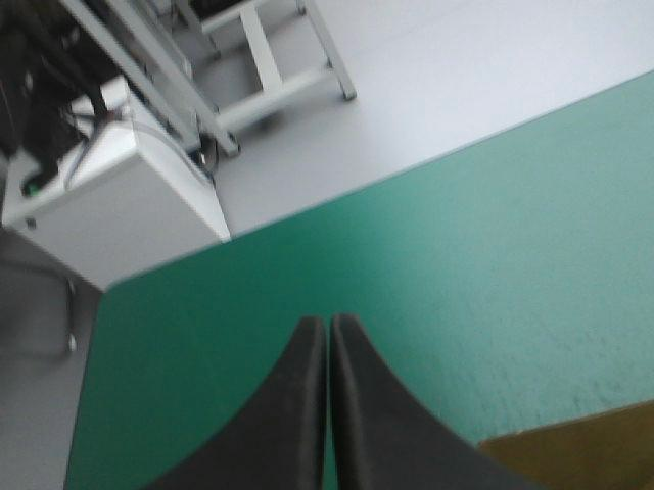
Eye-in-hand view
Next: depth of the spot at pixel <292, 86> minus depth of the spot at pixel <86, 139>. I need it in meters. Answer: The gap is 0.67 metres.
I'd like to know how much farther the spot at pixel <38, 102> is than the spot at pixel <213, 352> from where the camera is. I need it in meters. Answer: Around 0.72 metres, I think.
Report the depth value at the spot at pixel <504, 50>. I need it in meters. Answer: Its depth is about 1.80 metres.
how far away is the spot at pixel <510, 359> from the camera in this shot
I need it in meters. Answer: 0.43 metres.
